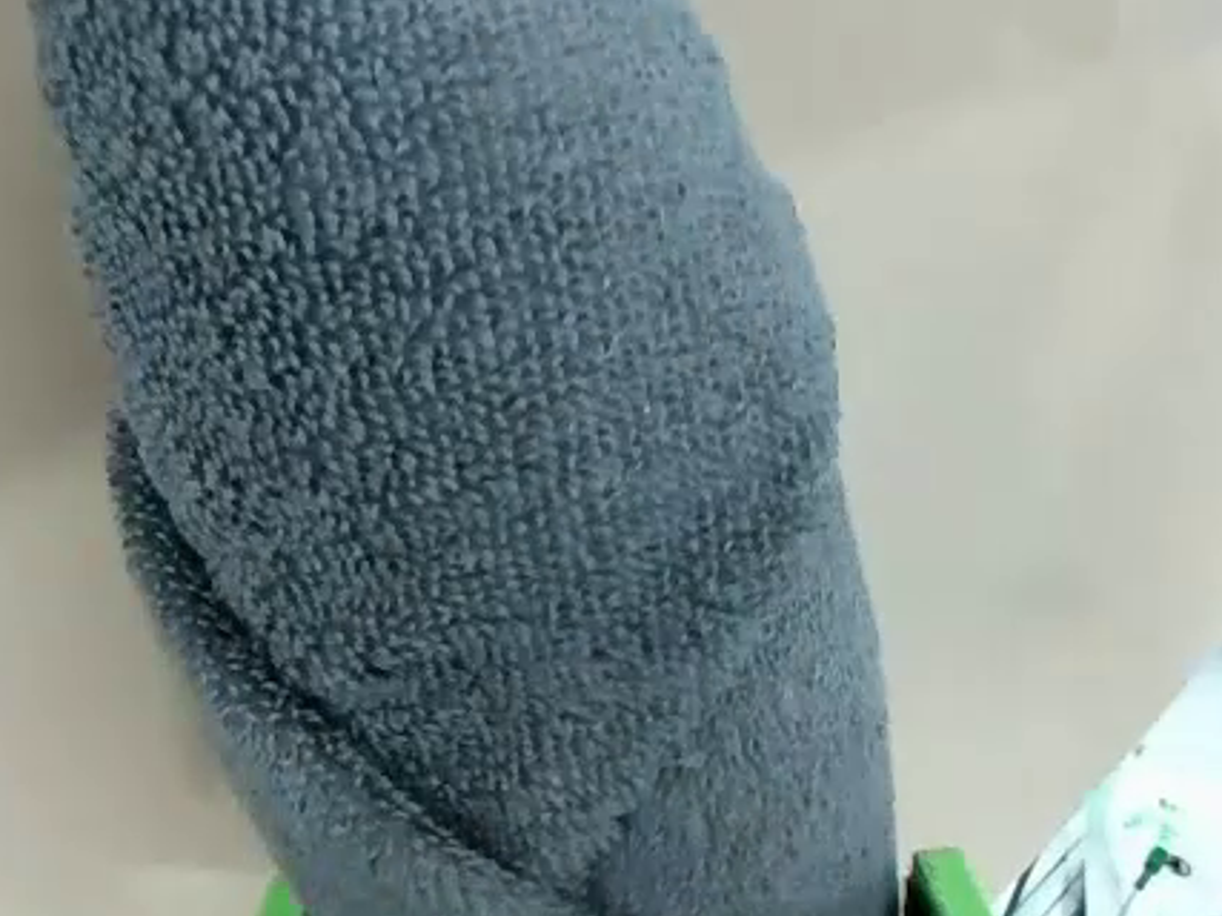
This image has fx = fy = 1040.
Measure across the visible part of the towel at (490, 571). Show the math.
Actual span ~ 7.5 cm
Edges: (164, 629), (847, 509)
Span in the image = sqrt((847 - 164)**2 + (629 - 509)**2) = 693 px
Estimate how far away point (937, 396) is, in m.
0.241
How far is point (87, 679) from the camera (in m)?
0.144
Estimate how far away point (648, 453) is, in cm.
9.8
